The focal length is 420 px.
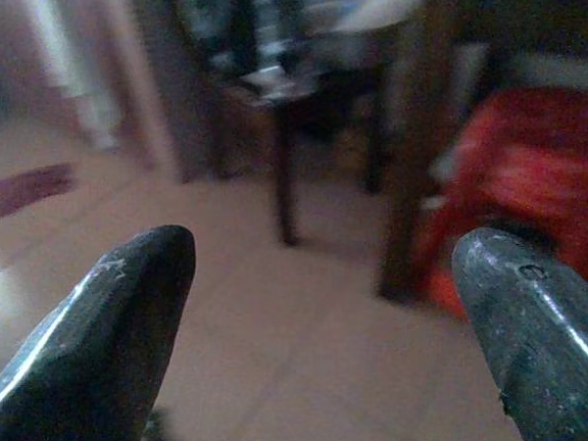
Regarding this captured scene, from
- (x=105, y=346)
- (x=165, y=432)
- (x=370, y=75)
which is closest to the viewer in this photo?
(x=105, y=346)

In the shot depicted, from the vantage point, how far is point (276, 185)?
0.980m

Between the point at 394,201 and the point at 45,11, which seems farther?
the point at 45,11

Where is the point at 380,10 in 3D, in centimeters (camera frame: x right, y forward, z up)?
(18.3, 88.3, 44.5)

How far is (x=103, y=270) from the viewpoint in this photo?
0.243 feet

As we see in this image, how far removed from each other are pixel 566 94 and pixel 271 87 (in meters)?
0.590

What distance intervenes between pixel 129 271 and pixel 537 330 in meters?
0.069

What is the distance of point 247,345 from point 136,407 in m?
0.855

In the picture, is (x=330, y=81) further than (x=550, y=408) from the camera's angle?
Yes

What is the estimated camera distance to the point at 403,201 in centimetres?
79.8

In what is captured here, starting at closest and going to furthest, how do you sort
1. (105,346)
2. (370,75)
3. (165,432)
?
1. (105,346)
2. (165,432)
3. (370,75)

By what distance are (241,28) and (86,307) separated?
962mm

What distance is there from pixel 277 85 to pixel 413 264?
0.478 meters

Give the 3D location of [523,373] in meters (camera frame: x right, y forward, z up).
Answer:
(0.039, 0.071, -0.026)

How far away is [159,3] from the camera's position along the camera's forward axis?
1.010 metres

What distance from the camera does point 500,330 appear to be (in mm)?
78

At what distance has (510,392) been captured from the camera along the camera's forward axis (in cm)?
7.4

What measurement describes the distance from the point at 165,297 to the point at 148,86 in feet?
3.807

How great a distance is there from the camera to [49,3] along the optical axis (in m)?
1.031

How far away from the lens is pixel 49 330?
61 mm

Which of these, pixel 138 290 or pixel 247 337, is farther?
pixel 247 337

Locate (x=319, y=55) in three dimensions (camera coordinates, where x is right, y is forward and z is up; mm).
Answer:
(55, 915, 361)

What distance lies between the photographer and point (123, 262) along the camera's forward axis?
7.5 cm
